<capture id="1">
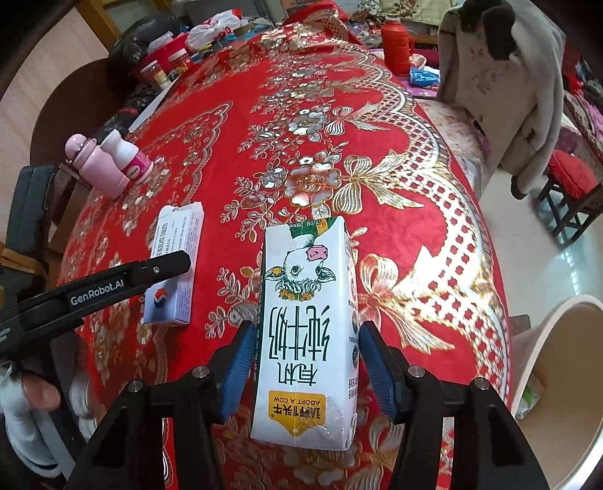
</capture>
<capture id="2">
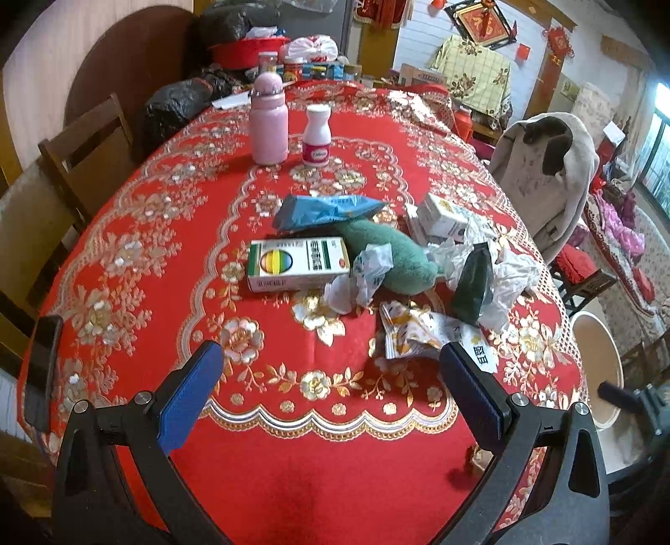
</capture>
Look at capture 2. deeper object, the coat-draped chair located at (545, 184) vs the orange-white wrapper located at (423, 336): the coat-draped chair
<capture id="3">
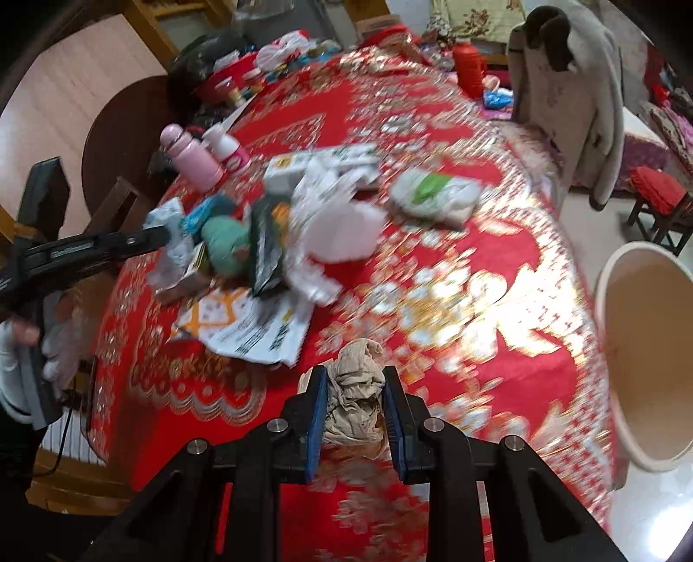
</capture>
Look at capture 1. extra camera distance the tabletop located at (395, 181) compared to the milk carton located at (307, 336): 3 inches
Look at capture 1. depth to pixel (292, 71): 13 inches
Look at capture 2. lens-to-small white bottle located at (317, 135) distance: 15 inches
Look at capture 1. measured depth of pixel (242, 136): 10 inches
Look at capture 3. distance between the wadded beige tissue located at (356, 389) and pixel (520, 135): 39 inches
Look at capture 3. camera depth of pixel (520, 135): 25 inches
